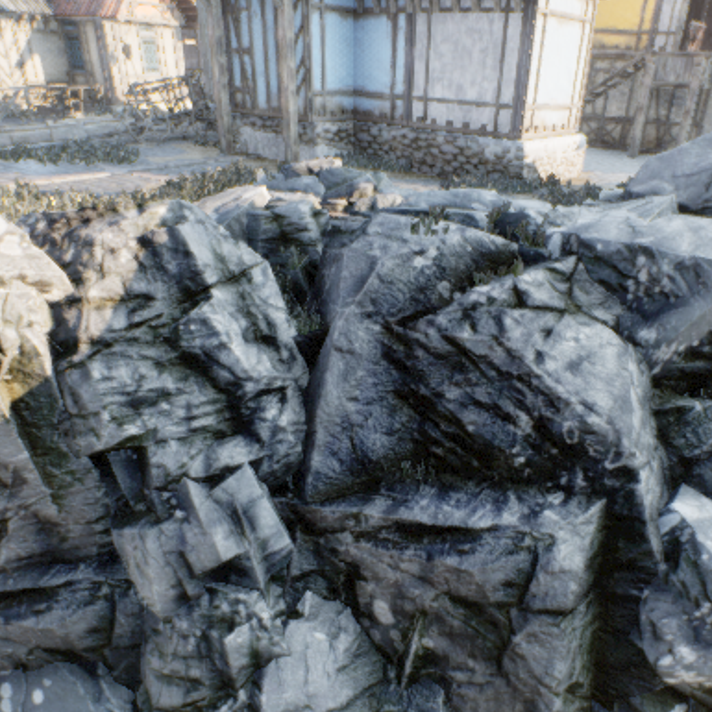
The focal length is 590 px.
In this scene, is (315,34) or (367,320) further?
(315,34)

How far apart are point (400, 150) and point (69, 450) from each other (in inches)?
420

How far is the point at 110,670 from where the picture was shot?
8.91m

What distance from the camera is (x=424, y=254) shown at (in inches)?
351

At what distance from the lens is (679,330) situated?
339 inches

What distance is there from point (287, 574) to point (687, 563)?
590 cm

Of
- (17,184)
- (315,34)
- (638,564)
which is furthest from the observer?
(315,34)

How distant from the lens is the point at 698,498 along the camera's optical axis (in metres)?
8.86

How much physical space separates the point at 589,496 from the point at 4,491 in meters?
8.01

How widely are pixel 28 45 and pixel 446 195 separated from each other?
20991 millimetres

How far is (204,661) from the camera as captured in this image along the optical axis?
8.24m

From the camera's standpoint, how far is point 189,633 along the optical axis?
8.20m

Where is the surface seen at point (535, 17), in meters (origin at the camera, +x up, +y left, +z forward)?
(6.82, -3.68, 12.09)

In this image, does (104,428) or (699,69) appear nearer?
(104,428)

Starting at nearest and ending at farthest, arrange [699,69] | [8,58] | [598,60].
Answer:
[699,69], [598,60], [8,58]

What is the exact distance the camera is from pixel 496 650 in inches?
323

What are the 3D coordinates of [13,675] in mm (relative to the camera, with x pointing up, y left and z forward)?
(-4798, 5049, 9094)

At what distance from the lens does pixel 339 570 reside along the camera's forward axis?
8776mm

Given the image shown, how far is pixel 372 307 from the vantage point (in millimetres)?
8803

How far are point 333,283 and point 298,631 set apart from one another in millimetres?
5207

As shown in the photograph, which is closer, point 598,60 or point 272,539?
point 272,539

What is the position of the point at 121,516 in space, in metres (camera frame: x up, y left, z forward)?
(-2.25, 3.19, 8.39)

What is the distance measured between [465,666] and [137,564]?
487 cm
